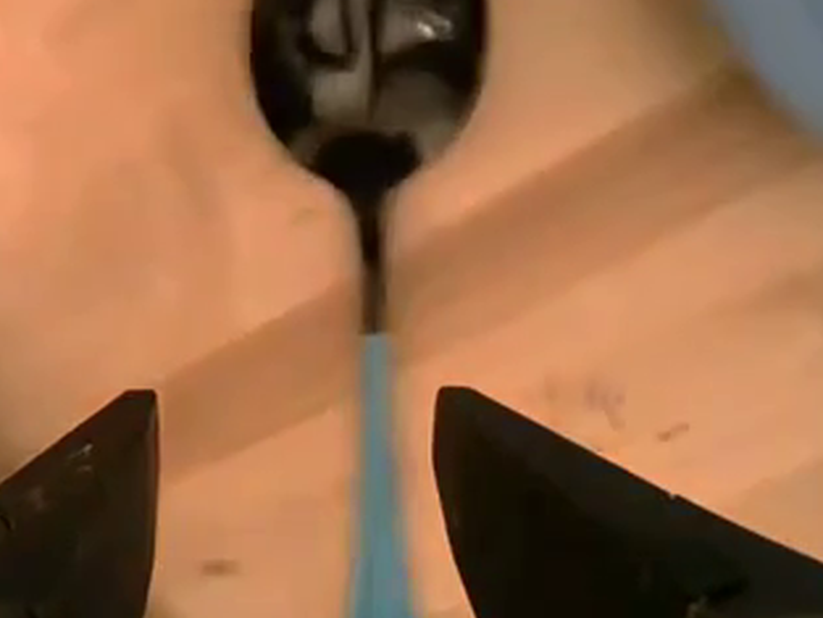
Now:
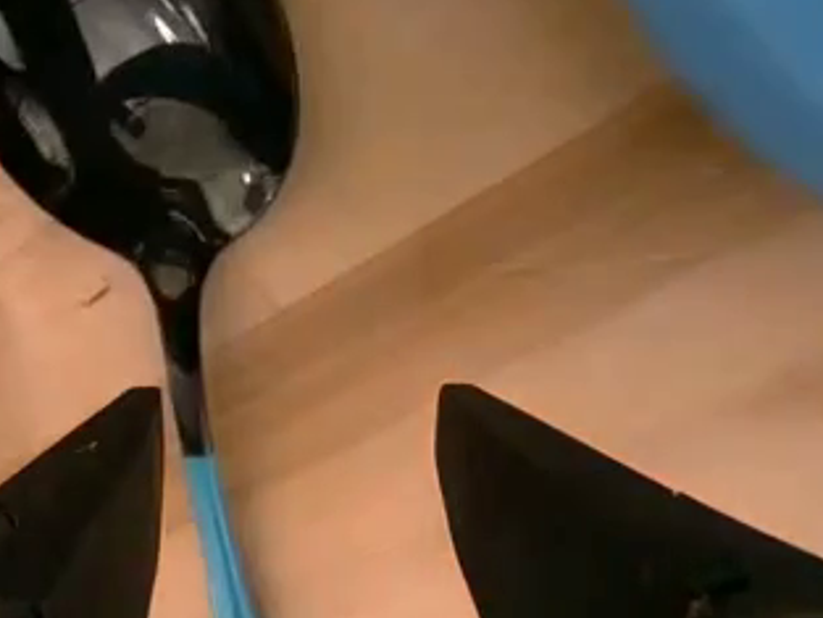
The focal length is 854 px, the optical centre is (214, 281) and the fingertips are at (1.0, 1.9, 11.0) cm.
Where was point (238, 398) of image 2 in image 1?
[401, 293]
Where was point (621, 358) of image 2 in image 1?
[677, 266]
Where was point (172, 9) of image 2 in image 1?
[436, 18]
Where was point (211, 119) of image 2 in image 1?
[442, 90]
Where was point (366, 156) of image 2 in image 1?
[516, 112]
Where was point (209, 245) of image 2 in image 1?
[404, 174]
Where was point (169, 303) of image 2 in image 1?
[368, 216]
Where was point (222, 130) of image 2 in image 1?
[446, 97]
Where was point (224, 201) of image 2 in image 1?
[430, 145]
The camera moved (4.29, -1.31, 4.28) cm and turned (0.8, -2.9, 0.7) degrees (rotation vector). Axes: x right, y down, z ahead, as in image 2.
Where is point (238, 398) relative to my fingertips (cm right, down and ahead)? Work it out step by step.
In image 1: (401, 293)
Lens distortion: small
Without the rotation = (401, 293) rotated by (-0.8, 2.9, -0.7) degrees = (447, 303)
Shift in x = 447 - 238 = 209 px
Pixels from centre = 447 - 214 = 233 px
Depth = (focal length · move right - pixels from centre · move ahead) / shift = (854 · 4.29 - 233 · 4.28) / 209 = (3663.66 - 997.24) / 209 = 2666.42 / 209 = 12.8 cm
Right of the camera = (x - centre x) · depth / focal length = (238 - 214) · 12.8 / 854 = 0.4 cm
Down from the camera = (y - centre y) · depth / focal length = (398 - 281) · 12.8 / 854 = 1.8 cm
From the fingertips = (right, down, depth) - fingertips = (0.4, 1.8, 12.8) - (1.0, 1.9, 11.0) = (-0.6, -0.1, 1.8) cm
Is that point where the fingertips would close? no
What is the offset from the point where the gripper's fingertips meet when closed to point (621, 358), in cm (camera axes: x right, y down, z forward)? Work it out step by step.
In image 1: (677, 266)
Lens distortion: small
Without the rotation = (677, 266) rotated by (-0.8, 2.9, -0.7) degrees = (734, 272)
Shift in x = 734 - 621 = 113 px
Pixels from centre = 734 - 214 = 520 px
Depth = (focal length · move right - pixels from centre · move ahead) / shift = (854 · 4.29 - 520 · 4.28) / 113 = (3663.66 - 2225.6) / 113 = 1438.06 / 113 = 12.7 cm
Right of the camera = (x - centre x) · depth / focal length = (621 - 214) · 12.7 / 854 = 6.1 cm
Down from the camera = (y - centre y) · depth / focal length = (358 - 281) · 12.7 / 854 = 1.1 cm
From the fingertips = (right, down, depth) - fingertips = (6.1, 1.1, 12.7) - (1.0, 1.9, 11.0) = (5.1, -0.8, 1.7) cm
Is that point where the fingertips would close? no
